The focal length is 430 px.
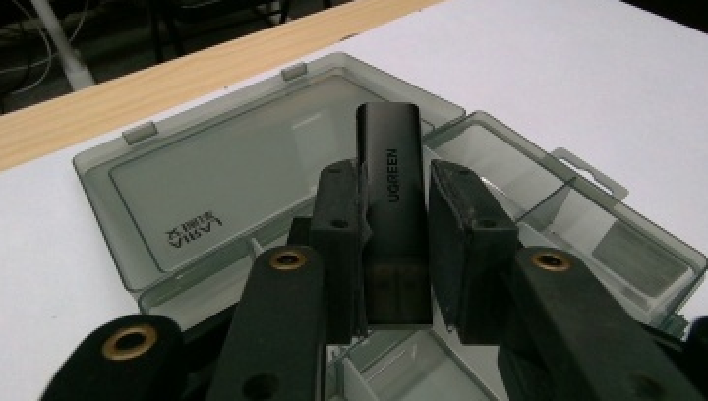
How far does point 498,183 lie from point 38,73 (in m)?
1.673

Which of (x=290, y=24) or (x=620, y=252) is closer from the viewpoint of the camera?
(x=620, y=252)

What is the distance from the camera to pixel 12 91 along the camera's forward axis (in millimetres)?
1356

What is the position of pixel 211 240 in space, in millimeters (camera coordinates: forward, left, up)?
(215, 71, -20)

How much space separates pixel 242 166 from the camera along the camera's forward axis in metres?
0.260

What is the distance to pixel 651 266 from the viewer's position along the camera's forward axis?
191 millimetres

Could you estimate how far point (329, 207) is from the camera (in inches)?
3.28

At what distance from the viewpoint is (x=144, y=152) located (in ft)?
0.874

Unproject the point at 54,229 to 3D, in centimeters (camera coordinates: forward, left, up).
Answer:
(23.4, 16.2, -1.5)

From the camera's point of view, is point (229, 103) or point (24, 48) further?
point (24, 48)

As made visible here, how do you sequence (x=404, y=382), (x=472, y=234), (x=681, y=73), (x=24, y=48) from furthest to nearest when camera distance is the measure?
(x=24, y=48) > (x=681, y=73) > (x=404, y=382) > (x=472, y=234)

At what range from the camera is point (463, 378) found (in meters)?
0.181

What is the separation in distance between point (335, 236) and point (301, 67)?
27.3 centimetres

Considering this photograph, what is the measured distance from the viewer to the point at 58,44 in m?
1.294

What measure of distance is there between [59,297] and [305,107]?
0.180 meters

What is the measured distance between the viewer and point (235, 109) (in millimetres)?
296

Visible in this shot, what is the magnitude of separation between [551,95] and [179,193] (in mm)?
270

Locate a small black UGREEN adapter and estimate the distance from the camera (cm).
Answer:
(390, 187), 9.9 cm
